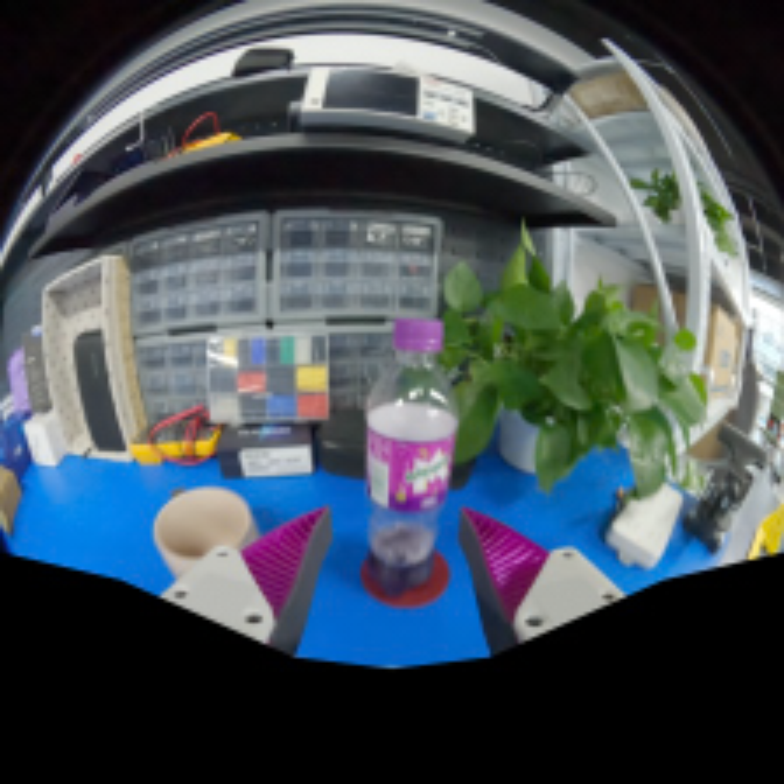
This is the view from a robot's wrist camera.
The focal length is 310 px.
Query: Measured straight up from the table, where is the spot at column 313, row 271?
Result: 27.6 cm
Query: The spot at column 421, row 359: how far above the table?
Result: 21.7 cm
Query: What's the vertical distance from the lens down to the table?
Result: 25.9 cm
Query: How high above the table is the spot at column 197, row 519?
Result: 5.9 cm
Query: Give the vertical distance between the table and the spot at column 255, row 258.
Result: 30.1 cm
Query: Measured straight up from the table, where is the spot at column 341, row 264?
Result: 28.6 cm
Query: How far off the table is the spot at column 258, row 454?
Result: 3.8 cm
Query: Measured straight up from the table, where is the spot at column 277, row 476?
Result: 0.0 cm
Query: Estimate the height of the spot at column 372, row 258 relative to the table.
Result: 29.7 cm
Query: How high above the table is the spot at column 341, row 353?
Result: 14.0 cm
